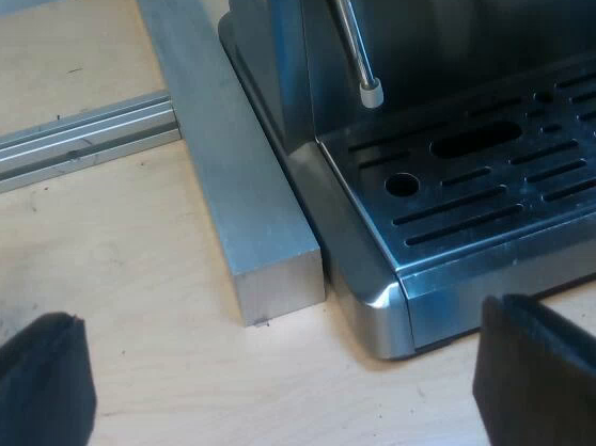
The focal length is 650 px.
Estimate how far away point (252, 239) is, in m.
0.368
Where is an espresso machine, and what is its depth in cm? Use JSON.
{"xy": [265, 30], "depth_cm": 36.9}
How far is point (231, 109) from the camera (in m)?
0.457
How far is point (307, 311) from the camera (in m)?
0.384
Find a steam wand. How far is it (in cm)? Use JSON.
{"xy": [353, 30], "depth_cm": 35.2}
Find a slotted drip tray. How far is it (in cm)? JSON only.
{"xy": [489, 169], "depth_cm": 36.1}
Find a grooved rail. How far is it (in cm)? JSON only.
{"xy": [41, 147], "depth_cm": 48.6}
